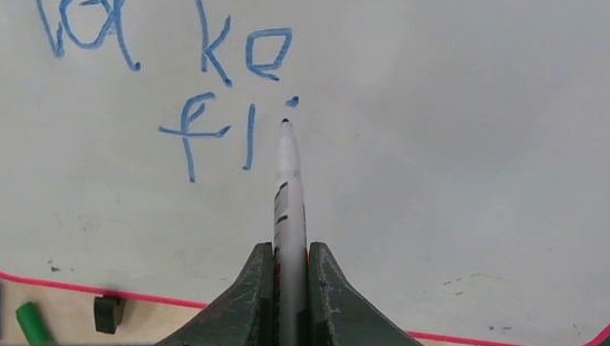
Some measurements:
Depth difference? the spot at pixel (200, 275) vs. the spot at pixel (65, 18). 10.1 cm
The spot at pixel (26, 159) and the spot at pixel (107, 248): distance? 7.2 cm
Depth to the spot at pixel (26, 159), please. 25.6 cm
